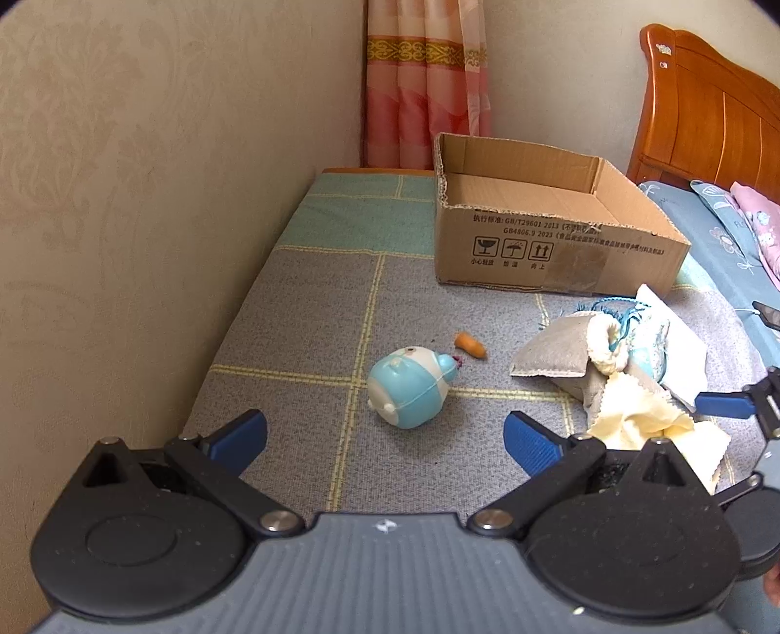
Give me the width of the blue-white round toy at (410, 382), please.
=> 43 mm
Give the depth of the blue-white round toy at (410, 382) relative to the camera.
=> 190 mm
